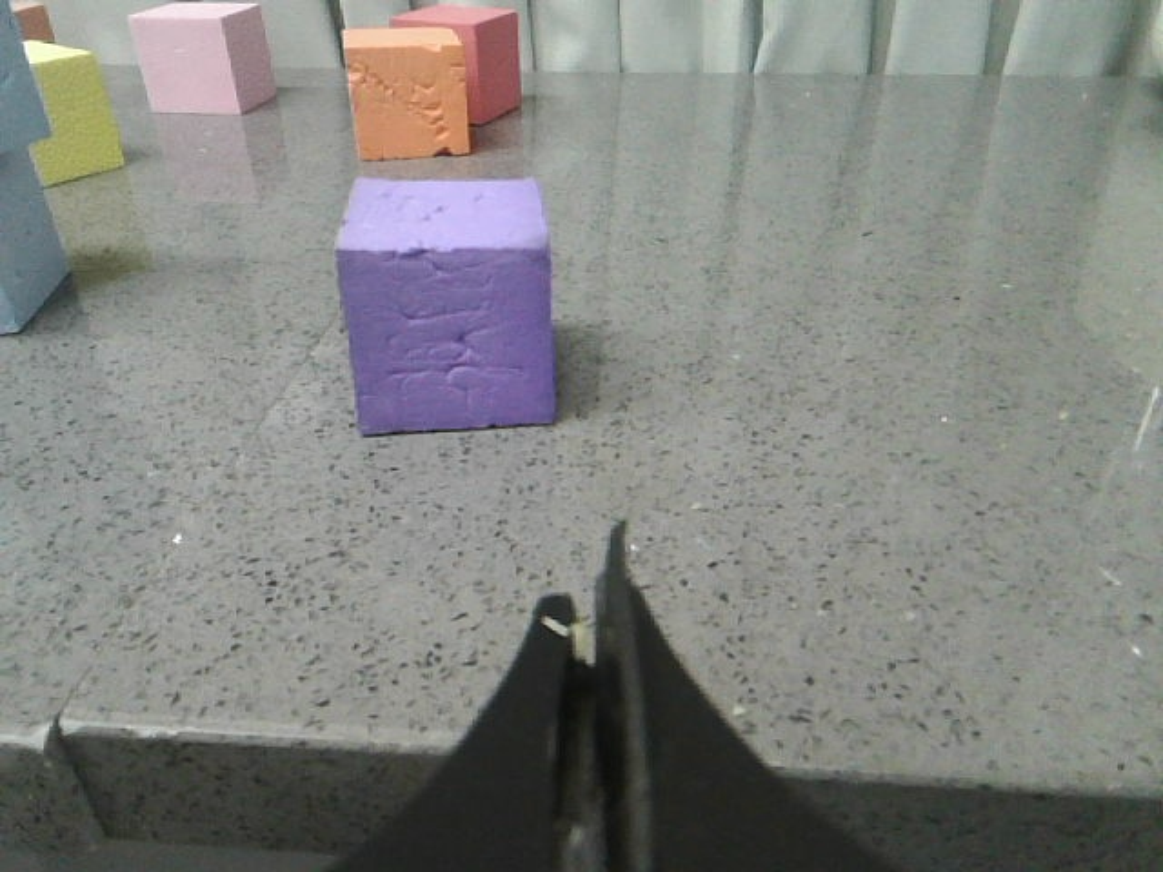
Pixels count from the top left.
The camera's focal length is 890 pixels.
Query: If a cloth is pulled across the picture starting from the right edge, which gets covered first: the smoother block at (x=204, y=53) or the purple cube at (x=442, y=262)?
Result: the purple cube
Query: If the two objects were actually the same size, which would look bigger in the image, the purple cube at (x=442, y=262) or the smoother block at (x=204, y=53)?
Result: the purple cube
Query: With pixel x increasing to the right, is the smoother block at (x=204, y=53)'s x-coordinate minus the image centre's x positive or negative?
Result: negative
